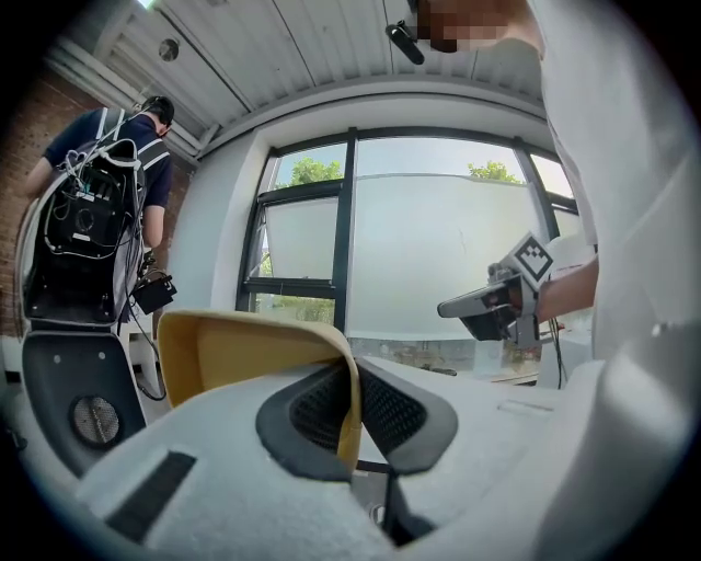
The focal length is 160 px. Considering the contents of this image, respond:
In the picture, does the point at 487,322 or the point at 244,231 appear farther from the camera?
the point at 244,231

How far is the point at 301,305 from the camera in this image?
128.8cm

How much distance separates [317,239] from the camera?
4.431 feet

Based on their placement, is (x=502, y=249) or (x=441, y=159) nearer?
(x=502, y=249)

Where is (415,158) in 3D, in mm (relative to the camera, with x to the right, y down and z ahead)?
(573, -1016, 1183)

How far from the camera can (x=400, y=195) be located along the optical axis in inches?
45.97

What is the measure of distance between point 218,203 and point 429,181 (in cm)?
176.7

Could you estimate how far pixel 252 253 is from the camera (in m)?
1.32

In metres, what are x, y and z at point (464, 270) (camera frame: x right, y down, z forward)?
(0.806, -0.045, 1.010)

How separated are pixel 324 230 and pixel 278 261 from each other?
507mm

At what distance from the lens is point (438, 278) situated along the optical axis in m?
1.04

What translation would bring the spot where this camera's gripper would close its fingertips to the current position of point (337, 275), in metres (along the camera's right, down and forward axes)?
(-0.078, -0.060, 0.951)

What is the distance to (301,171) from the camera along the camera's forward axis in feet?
4.76

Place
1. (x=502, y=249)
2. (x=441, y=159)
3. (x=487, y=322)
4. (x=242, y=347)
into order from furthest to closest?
(x=441, y=159), (x=502, y=249), (x=487, y=322), (x=242, y=347)

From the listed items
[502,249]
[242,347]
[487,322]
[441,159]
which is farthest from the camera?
[441,159]

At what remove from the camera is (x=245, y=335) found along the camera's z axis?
114mm

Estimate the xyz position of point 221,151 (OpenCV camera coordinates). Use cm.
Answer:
(-143.6, -141.5, 131.9)

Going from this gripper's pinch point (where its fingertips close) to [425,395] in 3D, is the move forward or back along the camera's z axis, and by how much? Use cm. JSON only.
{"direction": "back", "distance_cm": 5.2}

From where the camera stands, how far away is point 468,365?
2.980ft

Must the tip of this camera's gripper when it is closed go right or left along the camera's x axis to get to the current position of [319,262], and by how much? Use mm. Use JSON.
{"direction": "left", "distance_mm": 250}

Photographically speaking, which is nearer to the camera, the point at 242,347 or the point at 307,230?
the point at 242,347

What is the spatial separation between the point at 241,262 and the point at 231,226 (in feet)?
1.02

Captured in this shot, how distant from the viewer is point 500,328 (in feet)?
0.62

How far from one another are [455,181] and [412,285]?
93.9 centimetres

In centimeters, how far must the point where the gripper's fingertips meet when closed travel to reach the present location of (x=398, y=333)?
103.6

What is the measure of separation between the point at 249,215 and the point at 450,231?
5.464ft

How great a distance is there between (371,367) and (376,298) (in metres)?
1.03
